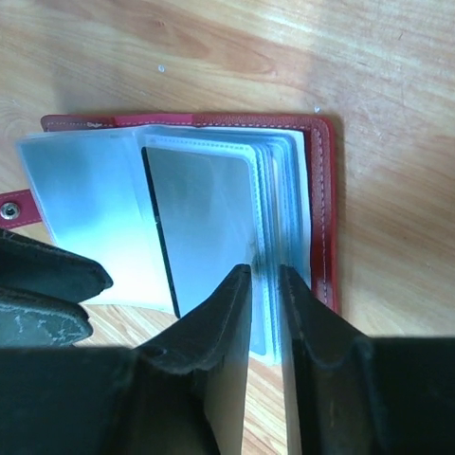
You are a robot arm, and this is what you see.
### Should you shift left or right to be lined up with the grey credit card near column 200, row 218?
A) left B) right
A

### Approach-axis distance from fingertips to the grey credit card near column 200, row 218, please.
2.2 cm

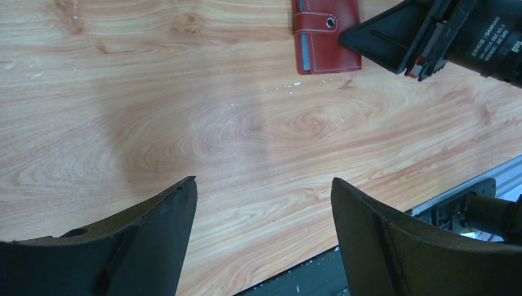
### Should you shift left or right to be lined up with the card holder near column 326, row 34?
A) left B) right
B

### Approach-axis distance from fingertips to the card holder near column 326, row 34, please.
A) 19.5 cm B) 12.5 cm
A

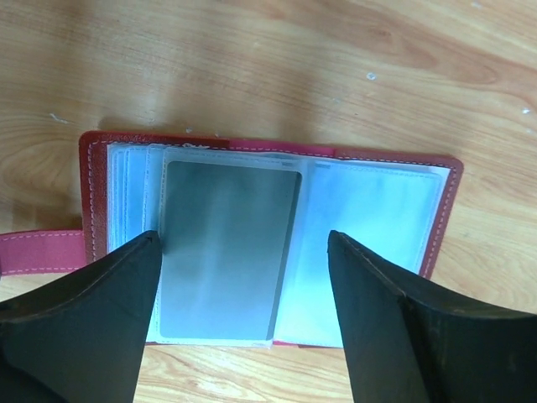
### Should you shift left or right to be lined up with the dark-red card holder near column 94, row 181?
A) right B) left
B

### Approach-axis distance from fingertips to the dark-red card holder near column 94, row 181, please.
1.5 cm

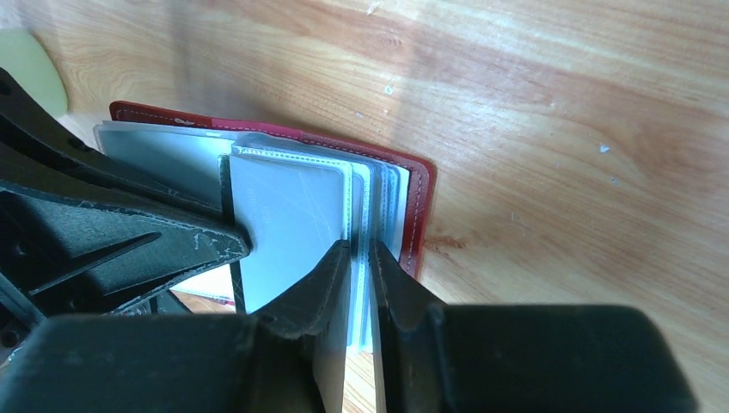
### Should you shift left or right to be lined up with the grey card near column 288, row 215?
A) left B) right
A

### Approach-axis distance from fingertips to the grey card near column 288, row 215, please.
1.5 cm

